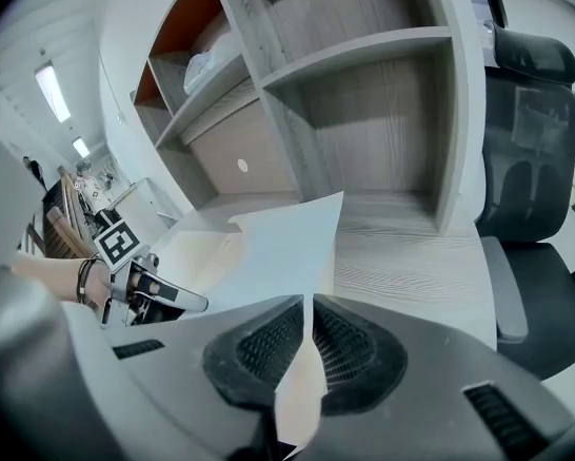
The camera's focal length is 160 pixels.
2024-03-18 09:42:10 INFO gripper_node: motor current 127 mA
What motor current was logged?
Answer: 127 mA
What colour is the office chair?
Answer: Black and grey
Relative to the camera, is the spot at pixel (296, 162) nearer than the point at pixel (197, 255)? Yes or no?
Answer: yes
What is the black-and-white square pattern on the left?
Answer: It is a printed fiducial marker, attached to a hand-held device.
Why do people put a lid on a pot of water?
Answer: A lid traps heat, so the water boils sooner.
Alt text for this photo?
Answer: A wide-angle view past gripper fingers of a pale wooden desk with shelves, sheets of paper and an office chair.
